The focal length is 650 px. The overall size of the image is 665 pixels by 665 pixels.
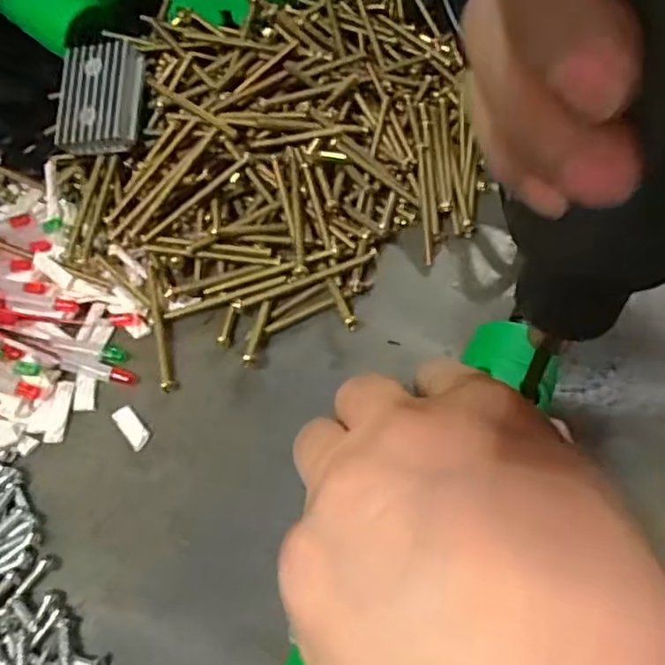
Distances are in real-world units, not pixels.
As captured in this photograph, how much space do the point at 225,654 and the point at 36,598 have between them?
6.2 cm

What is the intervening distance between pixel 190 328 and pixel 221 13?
15.5cm

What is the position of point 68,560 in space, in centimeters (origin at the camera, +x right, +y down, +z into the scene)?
(-8.5, 7.3, 21.1)

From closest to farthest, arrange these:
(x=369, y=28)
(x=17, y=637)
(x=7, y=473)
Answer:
(x=17, y=637) < (x=7, y=473) < (x=369, y=28)

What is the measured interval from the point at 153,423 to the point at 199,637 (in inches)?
3.00

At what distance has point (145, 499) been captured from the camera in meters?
0.22

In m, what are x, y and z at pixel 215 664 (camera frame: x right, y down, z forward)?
(-0.035, 0.098, 0.194)

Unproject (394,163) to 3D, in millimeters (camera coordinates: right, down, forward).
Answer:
(28, -76, 293)

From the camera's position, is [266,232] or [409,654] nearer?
[409,654]

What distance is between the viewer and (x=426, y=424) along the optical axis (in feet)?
0.47

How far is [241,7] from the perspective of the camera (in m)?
0.31

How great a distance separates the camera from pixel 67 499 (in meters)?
0.22

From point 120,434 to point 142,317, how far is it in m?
0.05

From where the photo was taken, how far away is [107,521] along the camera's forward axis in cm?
21.9

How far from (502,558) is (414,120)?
23.4 centimetres

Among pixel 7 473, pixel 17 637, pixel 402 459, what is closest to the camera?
pixel 402 459

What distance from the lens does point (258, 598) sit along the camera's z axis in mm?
204

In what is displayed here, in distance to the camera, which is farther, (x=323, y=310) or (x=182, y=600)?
(x=323, y=310)

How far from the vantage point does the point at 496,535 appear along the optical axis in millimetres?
123

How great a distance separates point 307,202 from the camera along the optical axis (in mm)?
285

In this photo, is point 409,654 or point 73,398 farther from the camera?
point 73,398

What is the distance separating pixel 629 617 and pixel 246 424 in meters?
0.15

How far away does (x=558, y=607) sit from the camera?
0.11m
